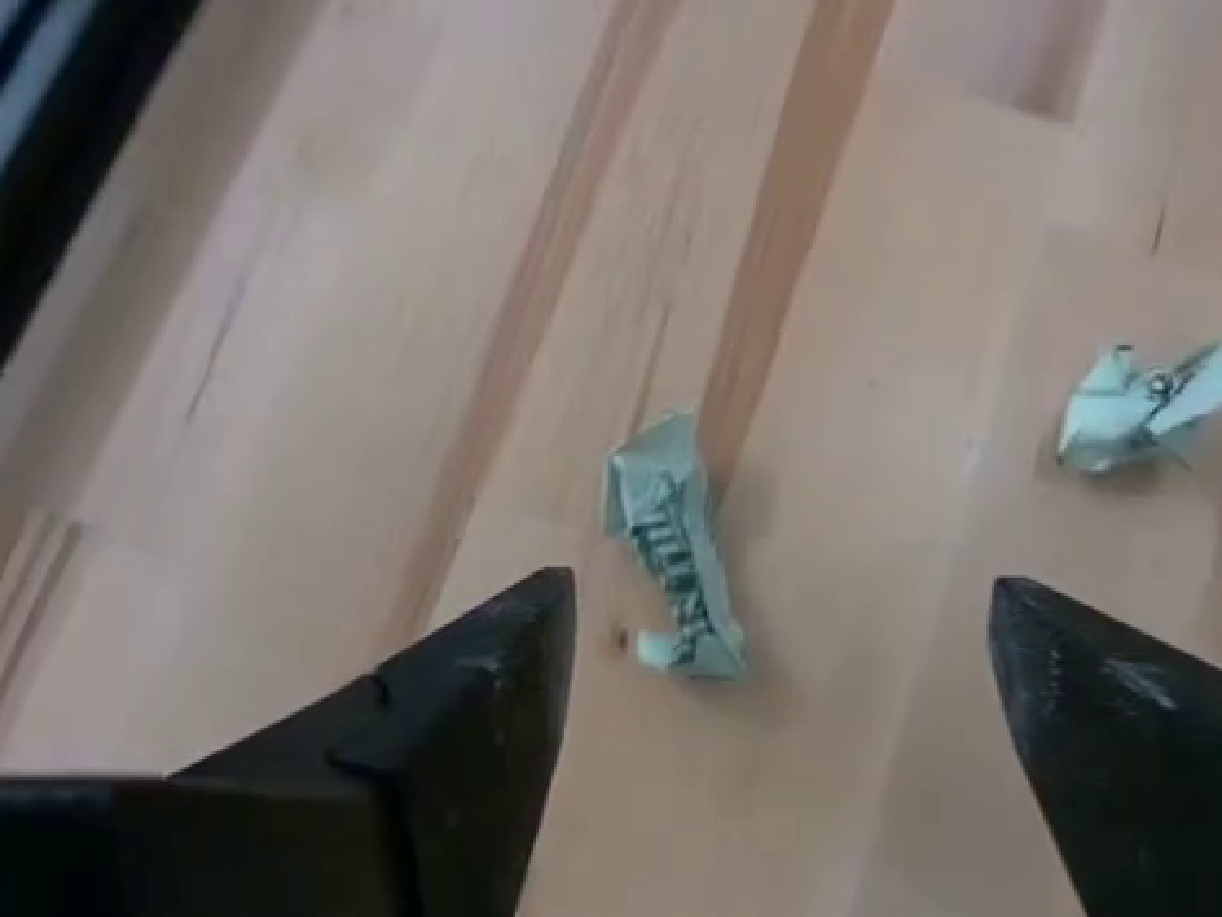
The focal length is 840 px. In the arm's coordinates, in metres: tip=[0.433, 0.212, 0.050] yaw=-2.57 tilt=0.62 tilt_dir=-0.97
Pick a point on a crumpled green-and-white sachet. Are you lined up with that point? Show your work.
Crumpled green-and-white sachet: at (674, 550)
Spot straight below the gripper: (782, 646)
Gap right in the picture ~ -0.019 m
Gap up in the picture ~ 0.016 m
Picture right, in the arm's axes = (cos(yaw), sin(yaw)) = (cos(-2.57), sin(-2.57)) = (-0.841, -0.541)
Picture up, in the arm's axes = (-sin(yaw), cos(yaw)) = (0.541, -0.841)
Move = gap right * picture right + gap up * picture up = -0.019 * (-0.841, -0.541) + 0.016 * (0.541, -0.841) = (0.025, -0.003) m
New position = tip + move = (0.433, 0.212) + (0.025, -0.003) = (0.458, 0.209) m
Distance to move = sqrt(0.025**2 + (-0.003)**2) = 0.025 m
Lined up (within 0.02 m)? 0.025 >= 0.02, so no
